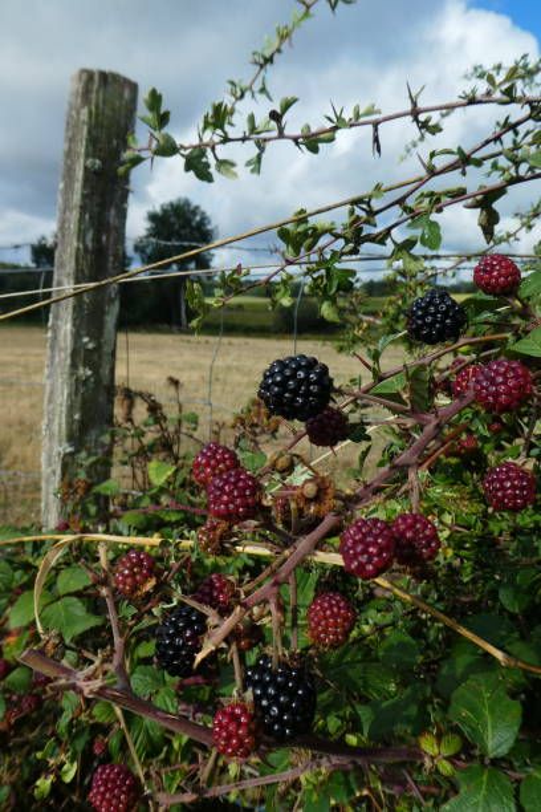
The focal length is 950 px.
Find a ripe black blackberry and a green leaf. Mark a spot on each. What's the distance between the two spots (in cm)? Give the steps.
Ripe black blackberry: at (281, 698), depth ≈ 26.6 cm
Green leaf: at (487, 715), depth ≈ 30.8 cm
Offset in the image plane ≈ 7.0 cm
Depth offset = 30.8 − 26.6 = 4.2 cm
Total distance = √(offset in the image plane² + depth offset²) = √(7.0² + 4.2²) = 8.2 cm
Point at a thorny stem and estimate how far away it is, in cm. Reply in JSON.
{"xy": [114, 624], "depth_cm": 30.1}
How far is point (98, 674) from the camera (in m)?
0.30
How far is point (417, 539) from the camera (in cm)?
26.1
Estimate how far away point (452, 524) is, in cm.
45.5
